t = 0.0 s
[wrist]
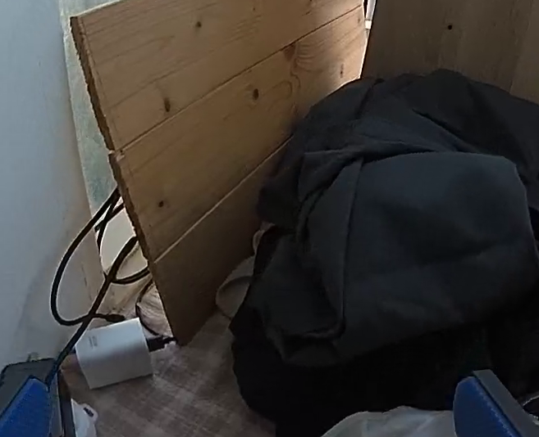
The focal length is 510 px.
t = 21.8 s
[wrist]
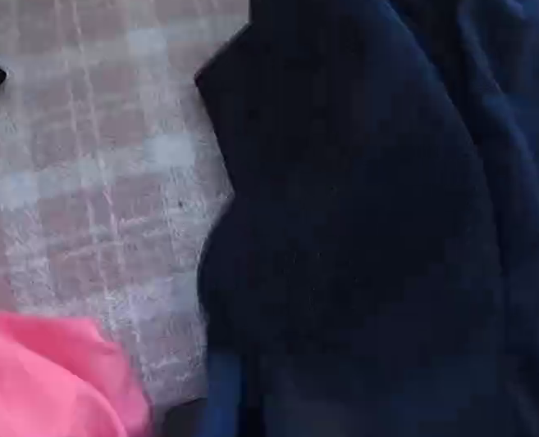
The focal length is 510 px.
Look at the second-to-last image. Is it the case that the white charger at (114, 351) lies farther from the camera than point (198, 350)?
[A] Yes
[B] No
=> [B]
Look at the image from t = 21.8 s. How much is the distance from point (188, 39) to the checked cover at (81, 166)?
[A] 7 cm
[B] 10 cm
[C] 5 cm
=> [C]
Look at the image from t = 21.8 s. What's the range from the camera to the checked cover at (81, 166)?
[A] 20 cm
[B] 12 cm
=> [B]
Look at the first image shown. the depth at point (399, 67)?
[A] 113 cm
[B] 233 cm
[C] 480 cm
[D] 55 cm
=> [D]
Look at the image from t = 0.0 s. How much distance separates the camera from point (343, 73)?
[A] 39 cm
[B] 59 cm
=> [B]
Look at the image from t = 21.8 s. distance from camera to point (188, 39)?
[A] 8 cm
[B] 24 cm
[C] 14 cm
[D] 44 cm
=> [C]
